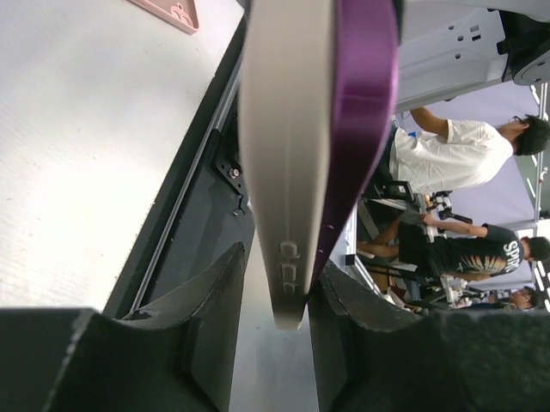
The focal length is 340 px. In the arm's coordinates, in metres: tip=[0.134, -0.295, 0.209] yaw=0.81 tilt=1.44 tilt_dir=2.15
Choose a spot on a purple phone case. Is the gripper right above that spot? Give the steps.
Purple phone case: at (365, 104)
Where the gripper would land: (33, 290)
Gap right in the picture ≈ -0.087 m (measured in the arm's xy plane; from this camera angle, the point appears right of the landing spot)
Gap up in the picture ≈ -0.013 m (measured in the arm's xy plane; from this camera angle, the point appears above the landing spot)
Picture right, in the arm's axes = (cos(yaw), sin(yaw)) = (cos(0.81), sin(0.81)) = (0.689, 0.724)
Picture up, in the arm's axes = (-sin(yaw), cos(yaw)) = (-0.724, 0.689)
Move = gap right × picture right + gap up × picture up = -0.087 × (0.689, 0.724) + (-0.013) × (-0.724, 0.689) = (-0.051, -0.072) m
Goal = tip + move = (0.134, -0.295) + (-0.051, -0.072) = (0.083, -0.367) m
Distance to move = √((-0.051)² + (-0.072)²) = 0.088 m
Lined up (within 0.02 m)? 0.088 ≥ 0.02, so no
